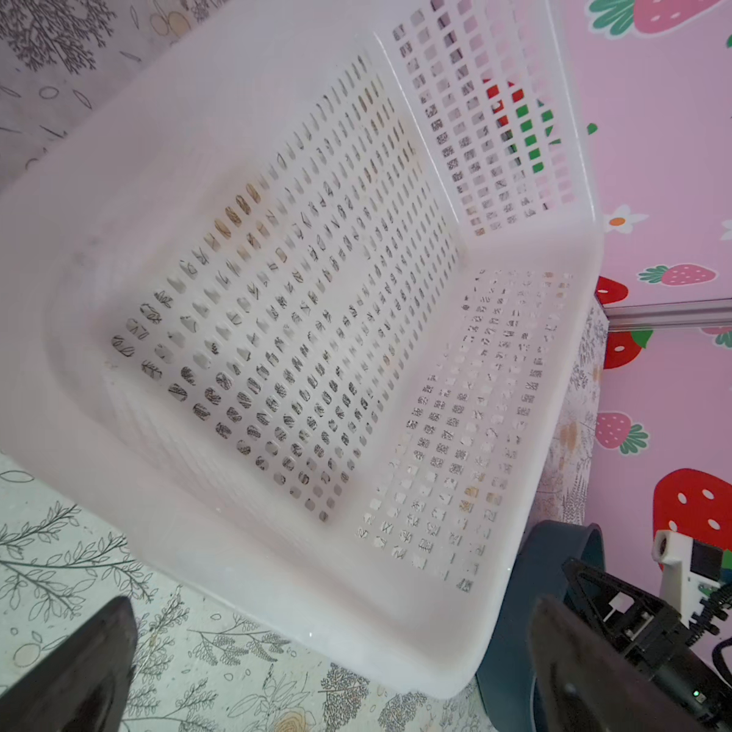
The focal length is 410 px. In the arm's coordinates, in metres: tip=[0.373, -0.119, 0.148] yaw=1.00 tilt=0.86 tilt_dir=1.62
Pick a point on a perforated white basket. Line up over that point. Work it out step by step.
Perforated white basket: at (272, 298)
Spot straight below the gripper: (240, 566)
Offset right in the picture ≈ 0.079 m
Offset up in the picture ≈ 0.097 m
Picture right, in the arm's axes = (cos(yaw), sin(yaw)) = (cos(1.00), sin(1.00)) = (0.540, 0.841)
Picture up, in the arm's axes = (-sin(yaw), cos(yaw)) = (-0.841, 0.540)
Move = offset right · picture right + offset up · picture up = 0.079 · (0.540, 0.841) + 0.097 · (-0.841, 0.540) = (-0.039, 0.119) m
New position = tip + move = (0.373, -0.119) + (-0.039, 0.119) = (0.334, 0.000) m
Distance to move = √((-0.039)² + 0.119²) = 0.125 m
Lined up before moving (within 0.02 m)? 0.125 ≥ 0.02, so no
